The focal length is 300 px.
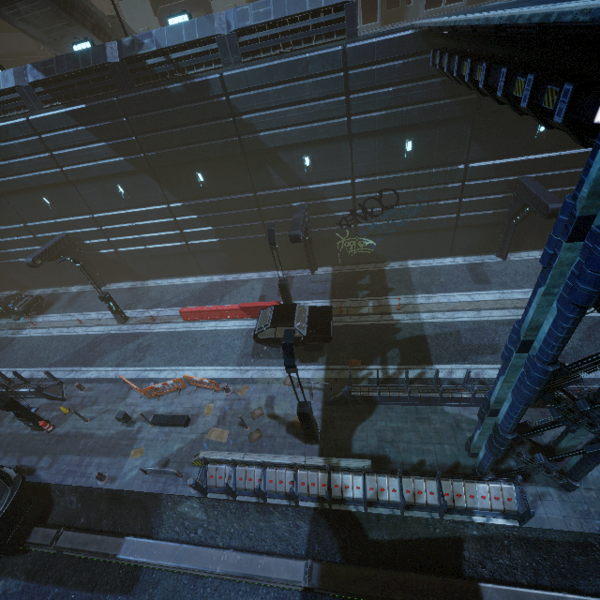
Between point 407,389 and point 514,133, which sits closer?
point 407,389

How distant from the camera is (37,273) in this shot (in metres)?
25.8

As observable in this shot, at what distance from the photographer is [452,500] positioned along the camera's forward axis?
9766mm

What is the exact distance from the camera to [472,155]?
15.8m

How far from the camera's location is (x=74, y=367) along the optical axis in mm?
18375

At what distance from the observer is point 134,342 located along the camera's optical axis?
62.6ft

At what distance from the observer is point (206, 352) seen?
17328 mm

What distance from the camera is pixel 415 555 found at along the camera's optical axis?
9.91 m

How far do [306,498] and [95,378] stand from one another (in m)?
14.0

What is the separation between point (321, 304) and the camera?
18.7m

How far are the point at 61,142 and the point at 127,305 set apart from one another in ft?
35.5

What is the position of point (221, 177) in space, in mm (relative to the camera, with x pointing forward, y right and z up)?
(18250, -4762, 7443)

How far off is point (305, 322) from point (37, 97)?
1940 cm

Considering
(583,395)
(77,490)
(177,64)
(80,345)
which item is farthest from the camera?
(80,345)

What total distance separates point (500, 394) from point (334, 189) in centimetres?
1359

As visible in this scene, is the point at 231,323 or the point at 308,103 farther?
the point at 231,323

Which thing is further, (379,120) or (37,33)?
(37,33)

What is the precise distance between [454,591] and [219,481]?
8.20 metres

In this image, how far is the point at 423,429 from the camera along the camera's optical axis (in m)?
12.0

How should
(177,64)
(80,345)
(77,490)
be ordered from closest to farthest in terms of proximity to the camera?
(77,490) < (177,64) < (80,345)

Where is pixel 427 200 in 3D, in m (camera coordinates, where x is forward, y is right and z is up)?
(17.44, 7.38, 5.80)

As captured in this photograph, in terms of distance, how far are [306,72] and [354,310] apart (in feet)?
40.2

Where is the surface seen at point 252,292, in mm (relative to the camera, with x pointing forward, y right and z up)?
(20875, -3294, 554)
